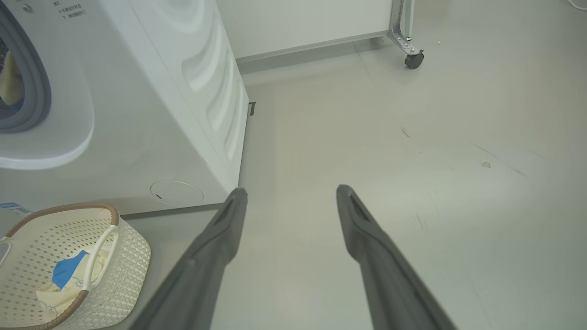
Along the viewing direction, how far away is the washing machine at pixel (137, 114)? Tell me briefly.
About 0.336 metres.

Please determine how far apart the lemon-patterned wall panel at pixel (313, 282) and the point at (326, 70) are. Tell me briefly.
I don't see a lemon-patterned wall panel.

